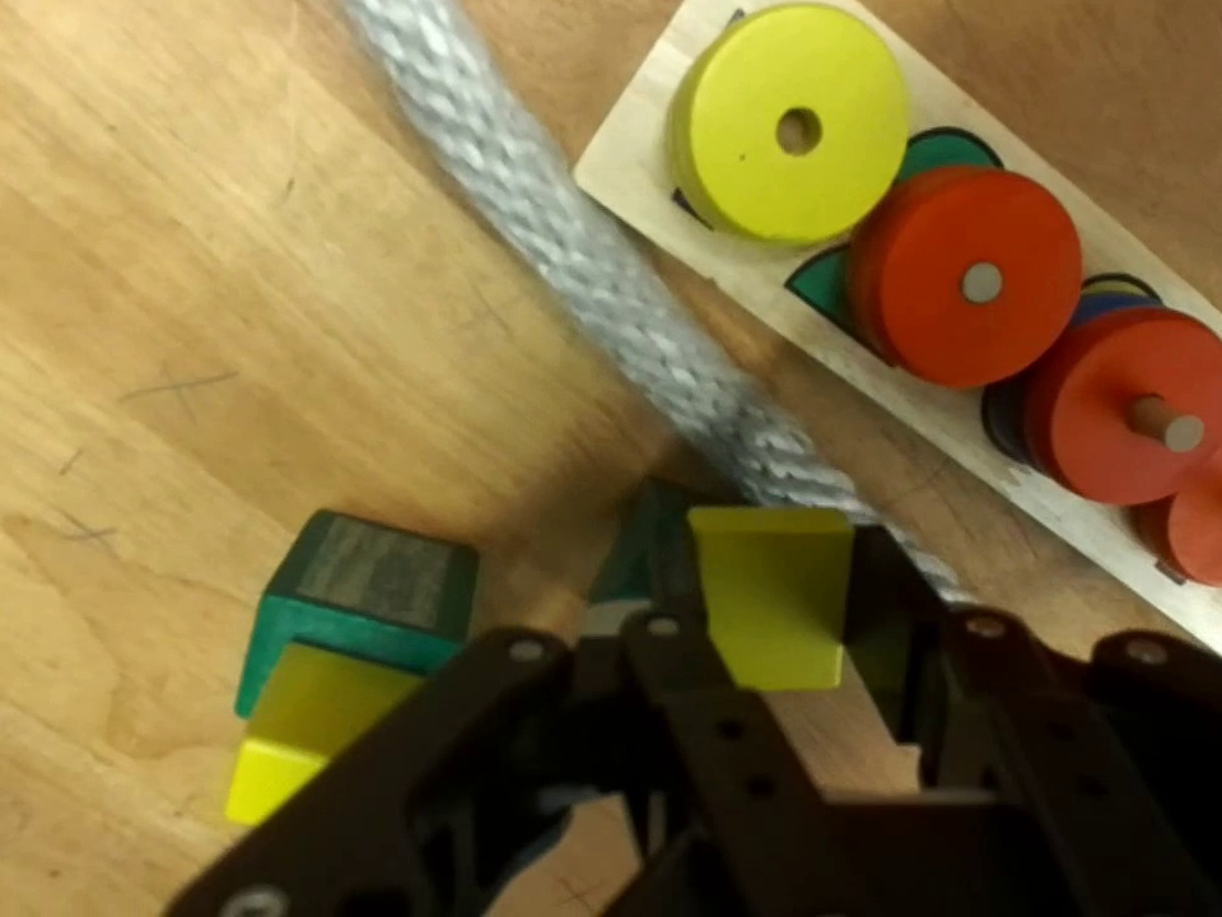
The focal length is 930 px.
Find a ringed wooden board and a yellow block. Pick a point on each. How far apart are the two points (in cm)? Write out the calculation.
Ringed wooden board: at (626, 180), depth ≈ 16.9 cm
Yellow block: at (773, 552), depth ≈ 16.0 cm
Difference in the image plane ≈ 7.1 cm
Depth difference = 16.9 - 16.0 = 0.9 cm
Straight-line distance = √(difference in the image plane² + depth difference²) = √(7.1² + 0.9²) = 7.2 cm
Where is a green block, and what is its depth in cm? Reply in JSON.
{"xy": [372, 590], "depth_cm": 17.2}
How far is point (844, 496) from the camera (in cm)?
19.1
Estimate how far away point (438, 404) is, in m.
0.192
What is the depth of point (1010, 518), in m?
0.207
